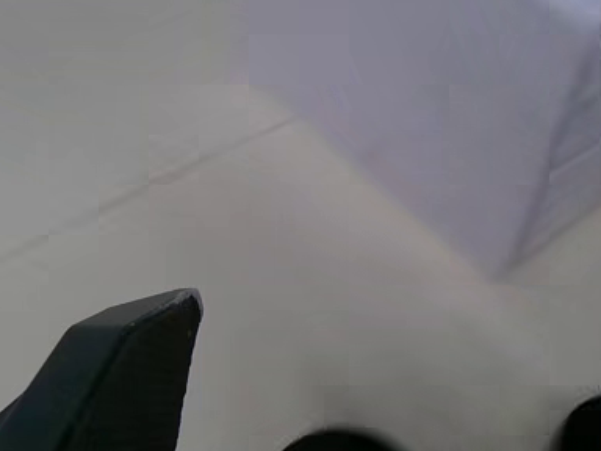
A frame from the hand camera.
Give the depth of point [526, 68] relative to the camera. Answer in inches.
7.7 inches
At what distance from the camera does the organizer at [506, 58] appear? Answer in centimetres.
20.1 centimetres
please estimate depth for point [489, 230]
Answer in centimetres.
24.6 centimetres
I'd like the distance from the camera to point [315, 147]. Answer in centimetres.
32.1 centimetres
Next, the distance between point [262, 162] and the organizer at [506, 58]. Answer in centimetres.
14.5 centimetres
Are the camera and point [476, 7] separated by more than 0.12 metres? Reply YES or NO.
YES
